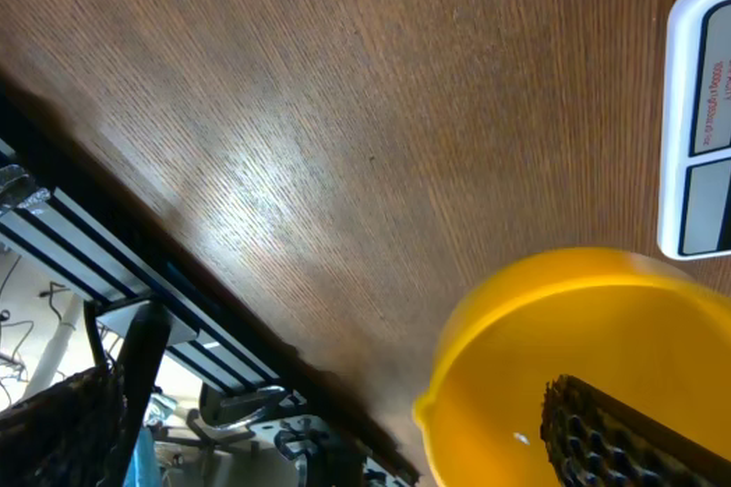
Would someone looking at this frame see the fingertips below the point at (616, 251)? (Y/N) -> Y.
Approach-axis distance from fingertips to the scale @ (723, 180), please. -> The scale @ (723, 180): 4.9 inches.
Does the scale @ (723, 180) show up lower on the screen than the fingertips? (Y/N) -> N.
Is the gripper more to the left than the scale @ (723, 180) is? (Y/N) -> Y
